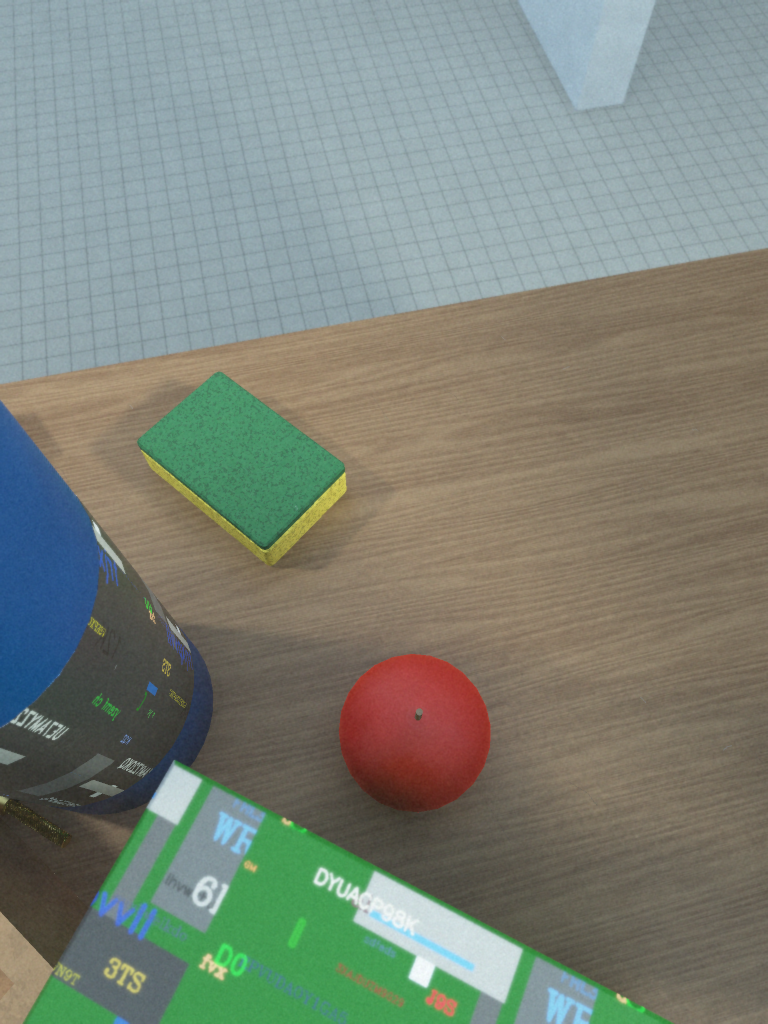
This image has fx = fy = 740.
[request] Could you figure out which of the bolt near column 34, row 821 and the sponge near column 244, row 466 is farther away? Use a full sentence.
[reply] For the bolt near column 34, row 821 versus the sponge near column 244, row 466, the deeper object is the sponge.
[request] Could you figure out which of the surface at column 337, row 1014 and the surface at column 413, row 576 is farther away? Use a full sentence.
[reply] For the surface at column 337, row 1014 versus the surface at column 413, row 576, the deeper object is the surface at column 413, row 576.
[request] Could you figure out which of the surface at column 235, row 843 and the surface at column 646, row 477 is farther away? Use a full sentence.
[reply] For the surface at column 235, row 843 versus the surface at column 646, row 477, the deeper object is the surface at column 646, row 477.
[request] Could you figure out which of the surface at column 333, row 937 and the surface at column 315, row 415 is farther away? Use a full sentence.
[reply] For the surface at column 333, row 937 versus the surface at column 315, row 415, the deeper object is the surface at column 315, row 415.
